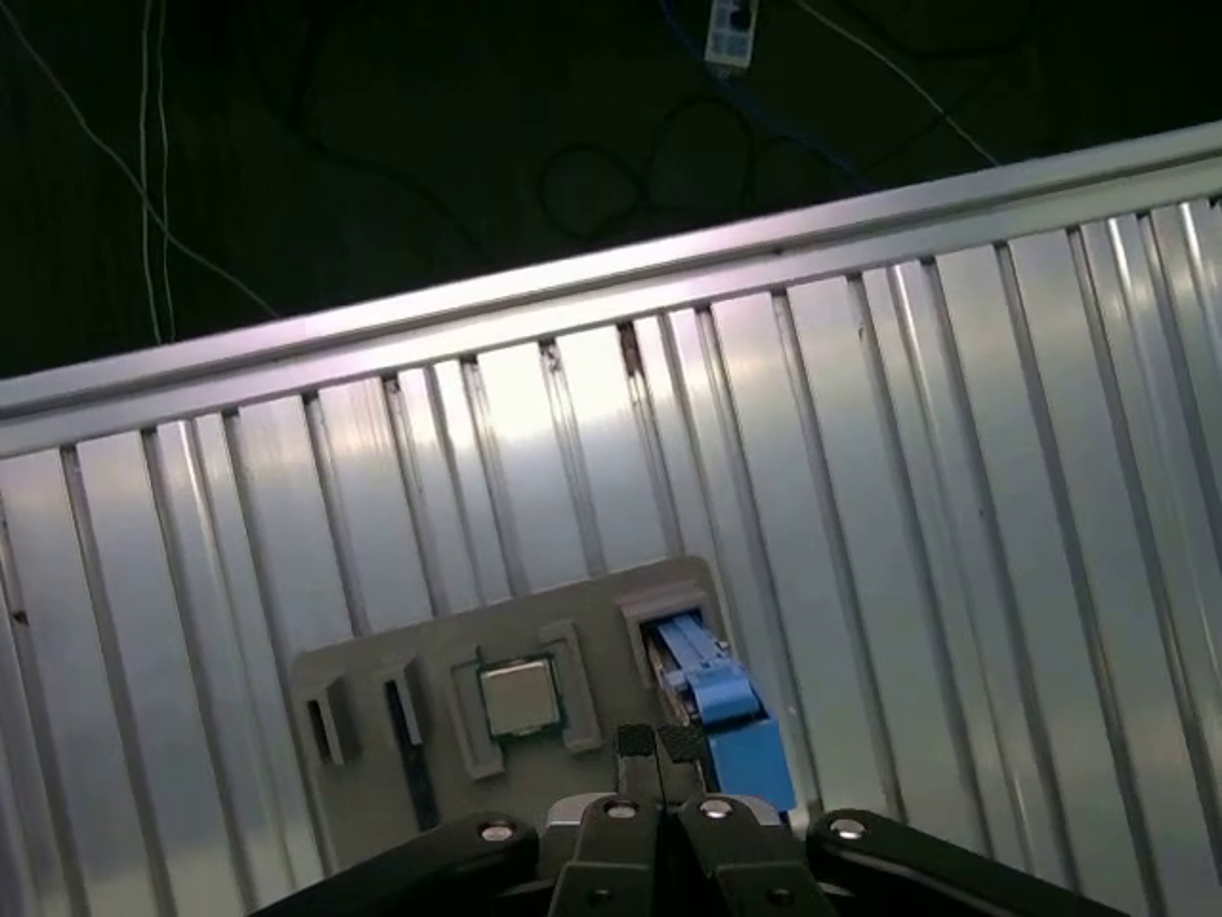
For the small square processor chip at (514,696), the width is 3.4 cm.
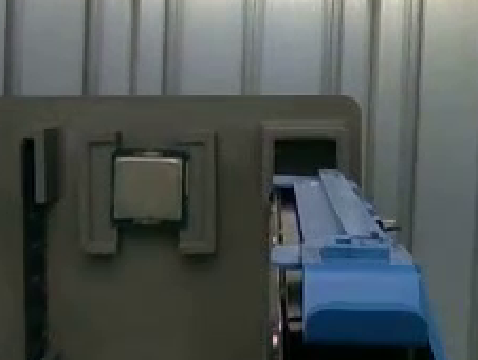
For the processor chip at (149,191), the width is 3.3 cm.
